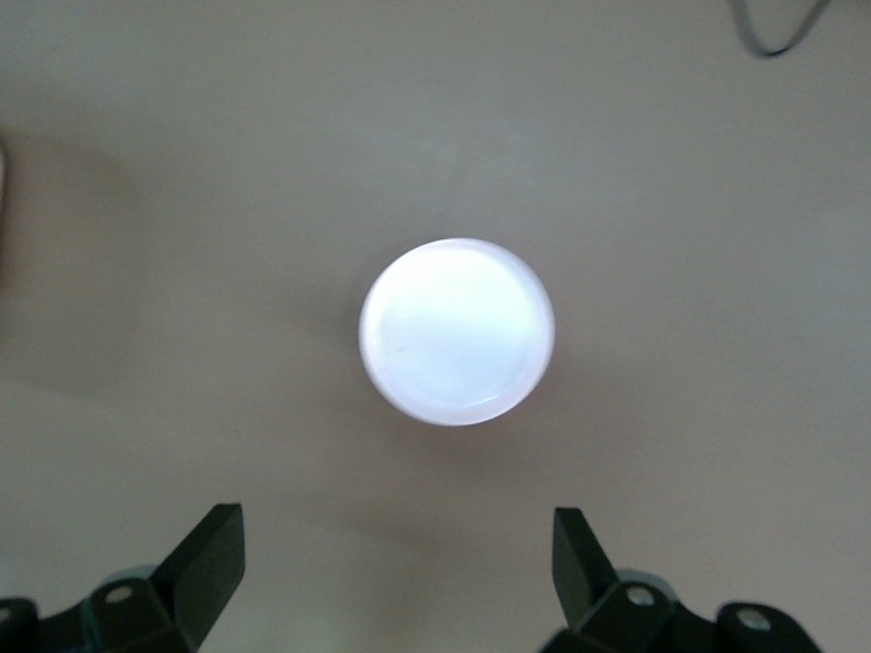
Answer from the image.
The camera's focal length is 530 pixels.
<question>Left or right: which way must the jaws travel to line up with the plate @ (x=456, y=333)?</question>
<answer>I'd say right.</answer>
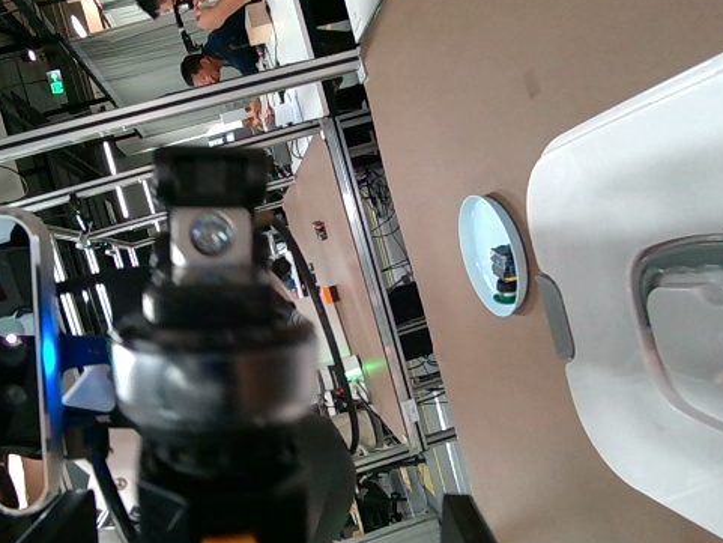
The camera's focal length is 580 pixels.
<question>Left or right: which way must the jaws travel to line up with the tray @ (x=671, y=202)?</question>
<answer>I'd say right.</answer>
